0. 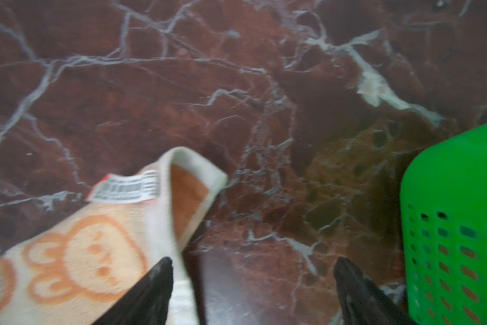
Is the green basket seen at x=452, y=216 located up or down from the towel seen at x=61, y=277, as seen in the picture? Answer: up
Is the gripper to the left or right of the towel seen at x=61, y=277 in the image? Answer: right
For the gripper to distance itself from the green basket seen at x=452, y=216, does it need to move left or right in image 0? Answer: left
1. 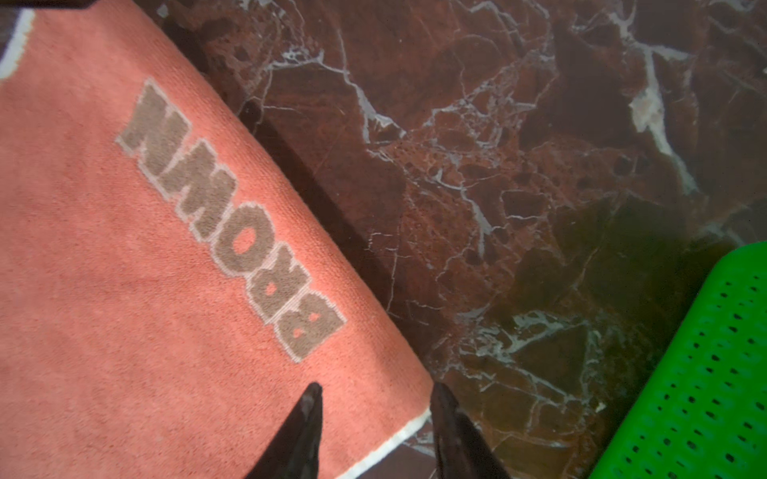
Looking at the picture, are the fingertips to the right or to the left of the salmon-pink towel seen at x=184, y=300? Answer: right
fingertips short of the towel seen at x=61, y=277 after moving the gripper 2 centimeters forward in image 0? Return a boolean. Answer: false
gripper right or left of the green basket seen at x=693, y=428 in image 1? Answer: left
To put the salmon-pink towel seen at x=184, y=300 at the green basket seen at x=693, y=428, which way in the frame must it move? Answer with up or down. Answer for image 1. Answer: down
